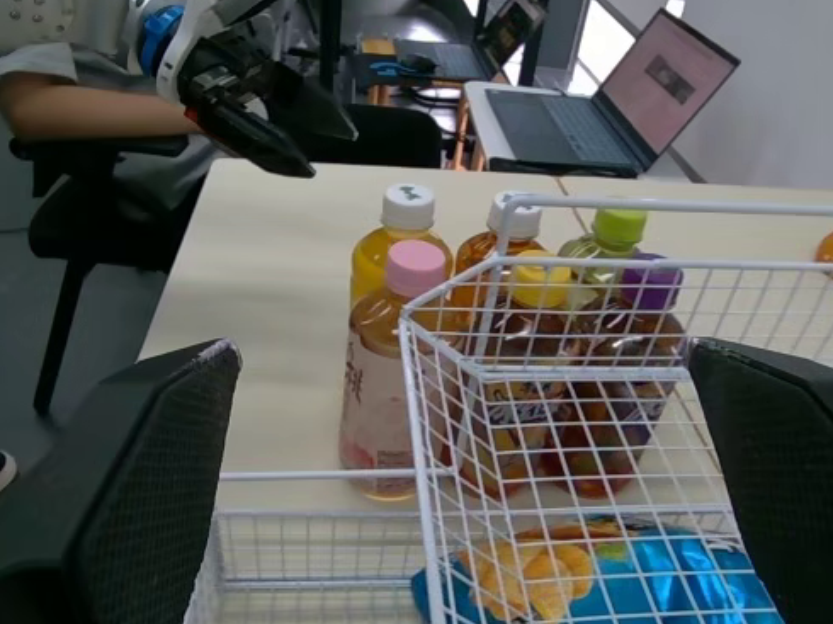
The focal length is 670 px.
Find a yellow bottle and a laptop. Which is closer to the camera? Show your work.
Yellow bottle: at (408, 204), depth ≈ 38.0 cm
Laptop: at (616, 131), depth ≈ 132.2 cm
Comparison: 38.0 < 132.2
Answer: yellow bottle
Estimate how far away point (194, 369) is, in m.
0.086
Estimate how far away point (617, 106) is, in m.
1.359
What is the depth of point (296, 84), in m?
0.465
